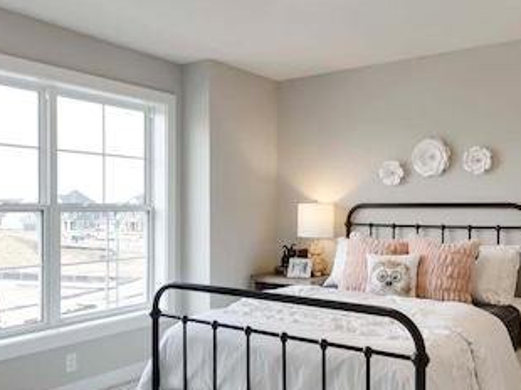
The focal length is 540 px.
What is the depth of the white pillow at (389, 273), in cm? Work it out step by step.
Edge pixels: (366, 276), (417, 276)
True size ≈ 32.3 cm
Apparent size = 417 - 366 = 51 px
Depth = focal length × true size / apparent size = 540 × 32.3 / 51 = 342.0 cm
